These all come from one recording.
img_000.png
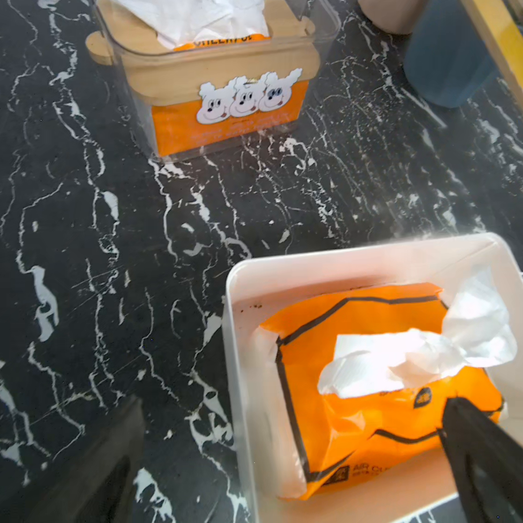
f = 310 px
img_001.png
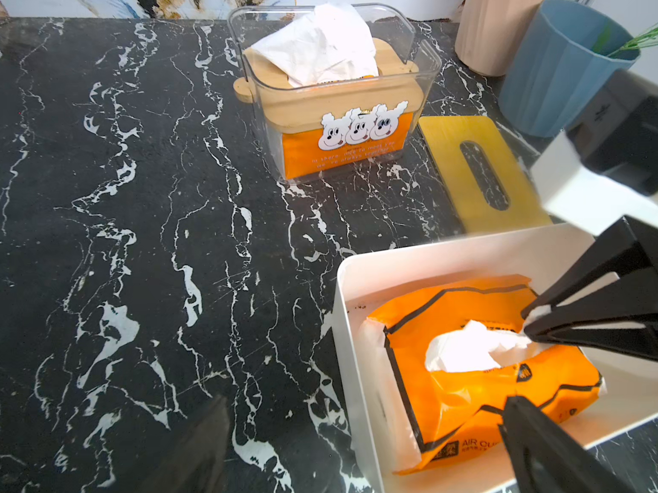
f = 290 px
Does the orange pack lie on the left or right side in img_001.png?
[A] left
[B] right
B
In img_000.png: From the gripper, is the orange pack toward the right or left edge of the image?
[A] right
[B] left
A
